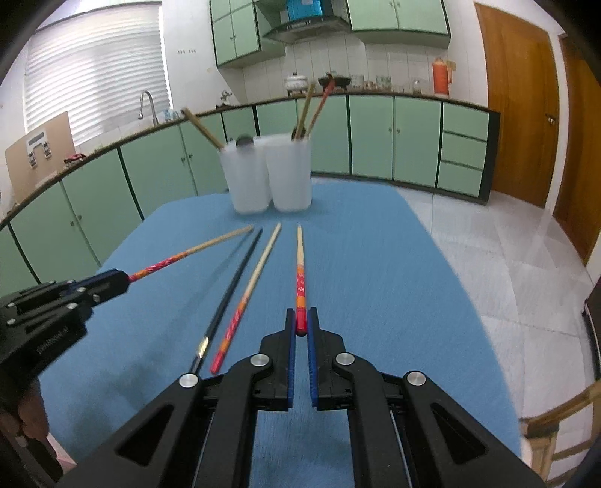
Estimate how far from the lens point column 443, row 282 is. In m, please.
0.22
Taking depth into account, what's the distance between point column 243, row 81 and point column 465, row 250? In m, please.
2.97
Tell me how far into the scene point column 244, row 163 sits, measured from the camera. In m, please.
0.34
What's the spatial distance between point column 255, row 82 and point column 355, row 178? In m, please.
1.83
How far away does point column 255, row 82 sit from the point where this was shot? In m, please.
2.22
